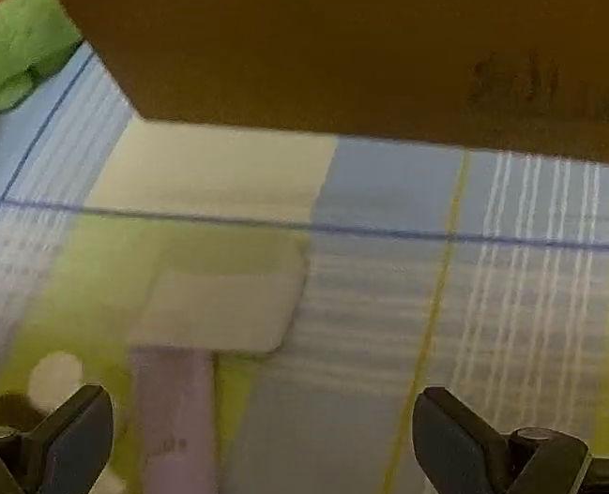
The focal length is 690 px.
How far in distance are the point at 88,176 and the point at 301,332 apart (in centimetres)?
18.6

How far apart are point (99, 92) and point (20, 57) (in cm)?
6.4

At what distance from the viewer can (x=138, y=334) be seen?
337mm

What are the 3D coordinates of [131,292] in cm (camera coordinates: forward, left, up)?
(35.4, 8.9, -2.4)

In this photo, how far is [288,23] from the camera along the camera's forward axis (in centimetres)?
30.3

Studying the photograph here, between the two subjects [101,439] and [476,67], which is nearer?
[101,439]

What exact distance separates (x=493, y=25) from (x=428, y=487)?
0.592ft

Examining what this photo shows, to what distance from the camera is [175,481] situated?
25.7 cm

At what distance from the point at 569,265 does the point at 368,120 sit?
0.403 feet

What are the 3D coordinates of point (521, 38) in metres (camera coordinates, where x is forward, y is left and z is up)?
(0.260, -0.086, 0.082)

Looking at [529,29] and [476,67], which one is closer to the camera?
[529,29]

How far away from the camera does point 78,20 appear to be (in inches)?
13.89

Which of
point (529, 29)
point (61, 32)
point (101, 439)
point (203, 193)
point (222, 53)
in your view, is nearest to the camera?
point (101, 439)

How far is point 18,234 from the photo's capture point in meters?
0.407

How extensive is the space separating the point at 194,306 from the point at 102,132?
0.160 metres

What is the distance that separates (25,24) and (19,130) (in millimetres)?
78

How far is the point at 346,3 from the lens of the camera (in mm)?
278

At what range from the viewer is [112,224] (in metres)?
0.386

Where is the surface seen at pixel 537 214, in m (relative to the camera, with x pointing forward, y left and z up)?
(0.306, -0.106, 0.014)

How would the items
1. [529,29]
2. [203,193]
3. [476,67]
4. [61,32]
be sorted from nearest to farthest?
[529,29] < [476,67] < [203,193] < [61,32]

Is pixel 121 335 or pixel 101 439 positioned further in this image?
pixel 121 335

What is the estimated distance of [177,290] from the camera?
0.346 metres

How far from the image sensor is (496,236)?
307 mm
